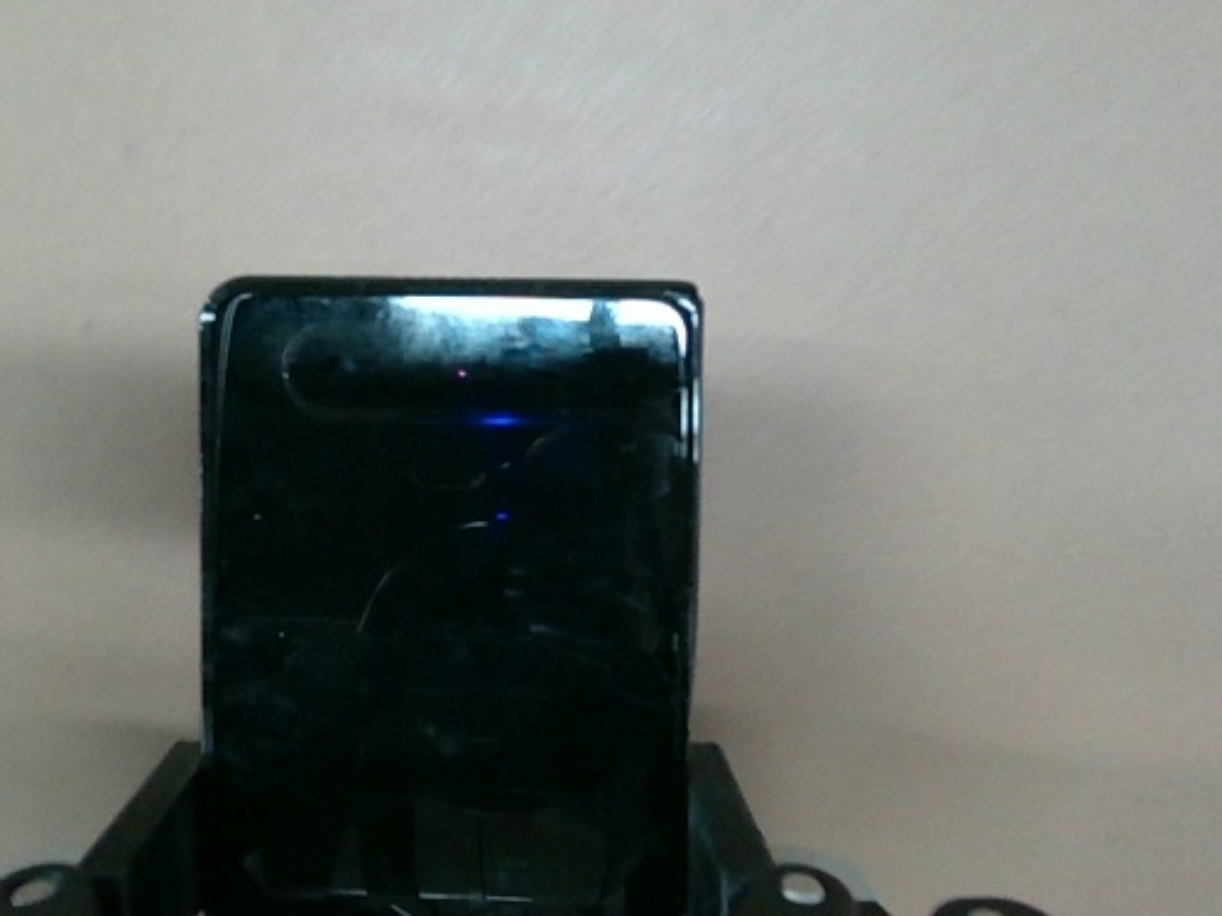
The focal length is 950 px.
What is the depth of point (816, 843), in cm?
18.3
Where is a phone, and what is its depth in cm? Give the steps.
Position in the image: (451, 469)
Endpoints: (204, 638), (691, 638)
Span in the image = 691 − 204 = 487 px
Physical span ≈ 6.7 cm
Depth = focal length × physical span ÷ span in the image = 950 × 6.7 ÷ 487 = 13.1 cm
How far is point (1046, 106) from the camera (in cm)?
16.4
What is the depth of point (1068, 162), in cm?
16.5
